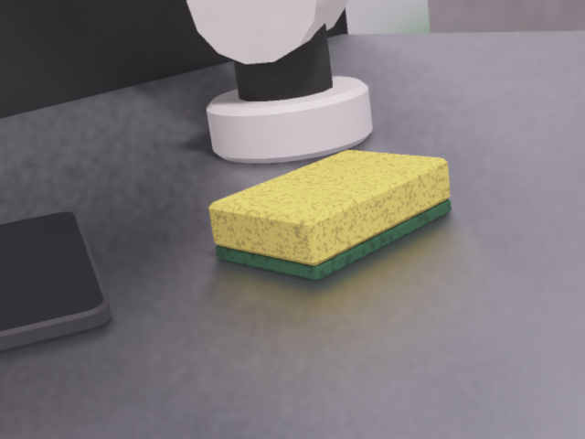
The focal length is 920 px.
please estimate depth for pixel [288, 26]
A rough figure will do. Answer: 541 mm
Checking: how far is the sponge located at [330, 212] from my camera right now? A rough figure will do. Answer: 368 mm
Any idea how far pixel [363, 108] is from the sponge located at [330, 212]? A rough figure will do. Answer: 224 mm
